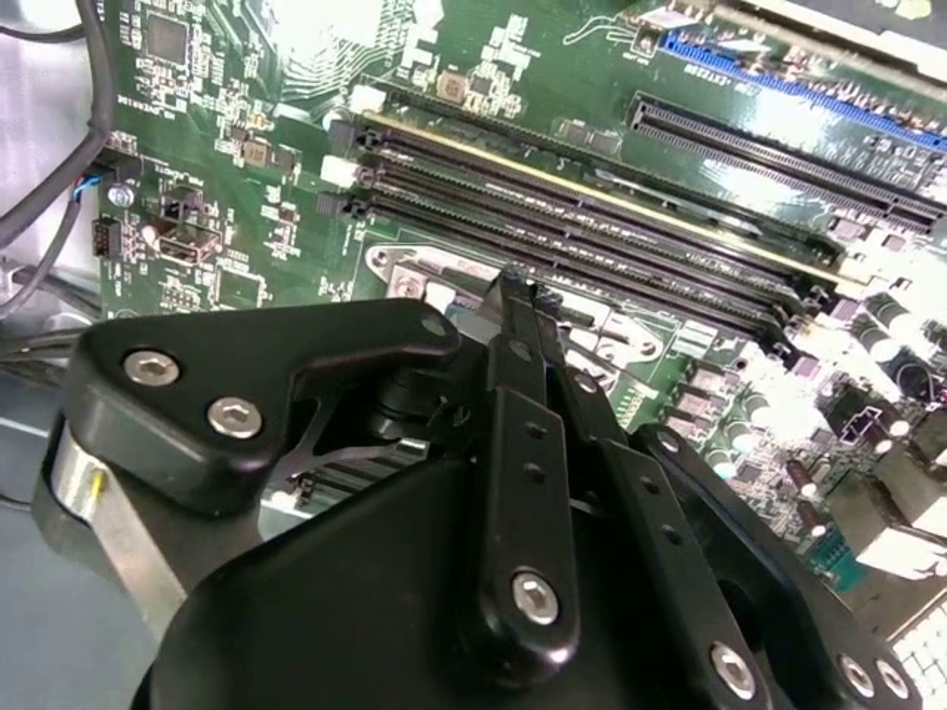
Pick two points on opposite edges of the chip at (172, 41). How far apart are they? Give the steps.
Physical size ≈ 1.3 cm
Endpoints: (145, 32), (187, 46)
Size in the image = √((187 - 145)² + (46 - 32)²) = 44 px
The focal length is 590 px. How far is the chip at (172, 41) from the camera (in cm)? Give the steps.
Depth = focal length × physical size / size in the image = 590 × 1.3 / 44 = 17.4 cm
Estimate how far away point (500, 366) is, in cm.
11.1
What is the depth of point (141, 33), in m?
0.167
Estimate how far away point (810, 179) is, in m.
0.157
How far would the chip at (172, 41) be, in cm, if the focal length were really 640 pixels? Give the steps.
Depth = focal length × physical size / size in the image = 640 × 1.3 / 44 = 18.9 cm
